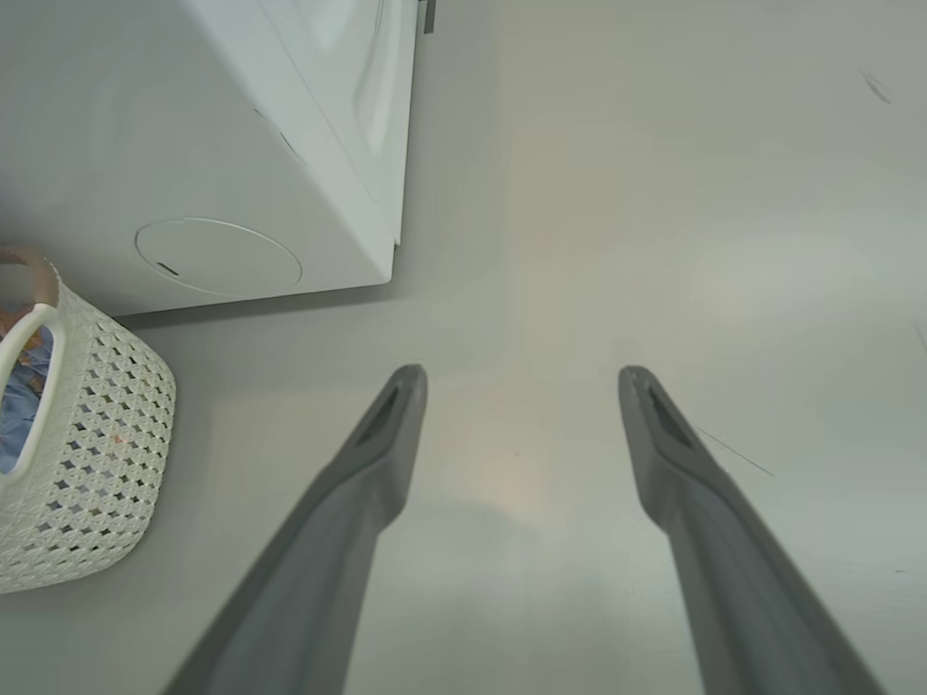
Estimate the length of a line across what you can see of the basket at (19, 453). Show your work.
Real size ≈ 22.2 cm
Opposite edges: (19, 248), (19, 589)
Apparent size = 589 − 248 = 341 px
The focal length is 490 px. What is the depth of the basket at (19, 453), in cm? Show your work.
Depth = focal length × real size ÷ apparent size = 490 × 22.2 ÷ 341 = 31.9 cm
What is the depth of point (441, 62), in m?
0.58
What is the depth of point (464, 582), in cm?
33.3
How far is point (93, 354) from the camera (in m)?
0.33
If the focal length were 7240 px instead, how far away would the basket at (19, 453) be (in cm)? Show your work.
Depth = focal length × real size ÷ apparent size = 7240 × 22.2 ÷ 341 = 471.3 cm
